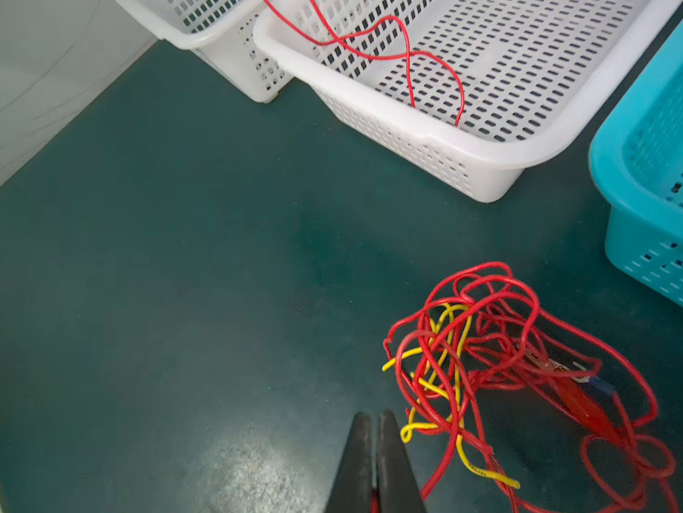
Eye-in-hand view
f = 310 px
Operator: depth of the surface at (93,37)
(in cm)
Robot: 51.1
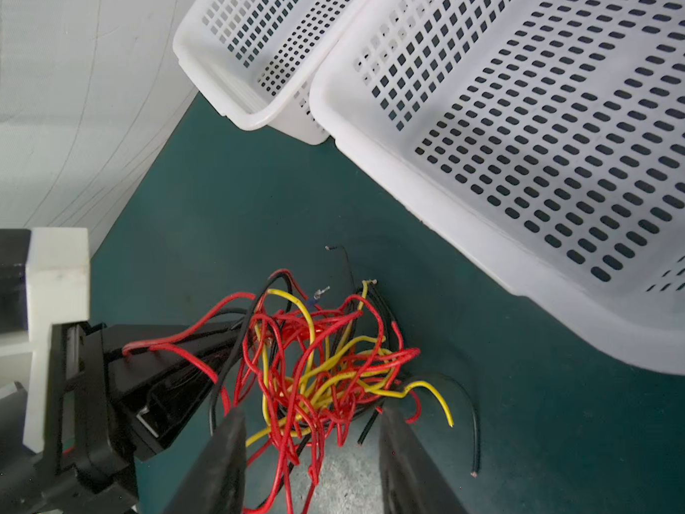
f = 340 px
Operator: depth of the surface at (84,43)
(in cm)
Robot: 41.5
